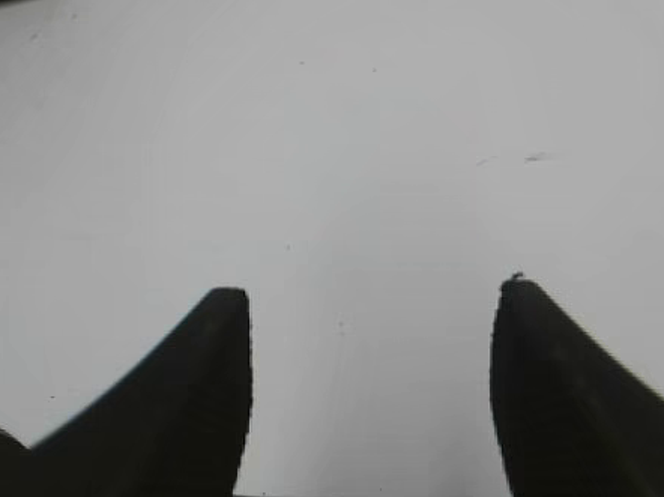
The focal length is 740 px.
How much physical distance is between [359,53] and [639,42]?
0.463 feet

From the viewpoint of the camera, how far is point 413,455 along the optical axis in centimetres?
26.9

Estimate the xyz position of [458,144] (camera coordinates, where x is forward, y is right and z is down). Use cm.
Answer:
(32.9, 5.8, -4.7)

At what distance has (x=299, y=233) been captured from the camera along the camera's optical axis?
31.0 centimetres

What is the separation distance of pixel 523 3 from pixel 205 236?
0.666 feet

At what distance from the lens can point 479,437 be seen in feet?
0.89

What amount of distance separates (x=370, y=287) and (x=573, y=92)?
0.464 feet

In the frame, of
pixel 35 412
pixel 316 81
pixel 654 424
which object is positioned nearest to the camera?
pixel 654 424

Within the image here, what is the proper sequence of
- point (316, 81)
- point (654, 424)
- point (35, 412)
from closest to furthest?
point (654, 424)
point (35, 412)
point (316, 81)

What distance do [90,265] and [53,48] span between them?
0.394 ft

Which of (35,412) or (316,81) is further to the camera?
(316,81)

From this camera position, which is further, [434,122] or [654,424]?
[434,122]

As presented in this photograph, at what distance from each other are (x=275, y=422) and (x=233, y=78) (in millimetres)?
163

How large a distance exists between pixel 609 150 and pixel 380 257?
0.12 metres

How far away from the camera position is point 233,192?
12.58 inches

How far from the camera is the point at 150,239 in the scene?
12.22 inches

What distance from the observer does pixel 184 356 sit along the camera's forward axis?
96 mm

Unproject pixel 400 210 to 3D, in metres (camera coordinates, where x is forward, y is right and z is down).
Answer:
(0.314, 0.029, -0.016)

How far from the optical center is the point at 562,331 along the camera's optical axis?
0.324ft

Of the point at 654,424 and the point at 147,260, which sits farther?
the point at 147,260

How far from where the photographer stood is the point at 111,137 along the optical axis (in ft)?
1.10

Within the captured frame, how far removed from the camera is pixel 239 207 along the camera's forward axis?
0.32 metres

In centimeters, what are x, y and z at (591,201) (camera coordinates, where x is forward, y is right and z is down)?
(31.4, 11.3, -2.0)
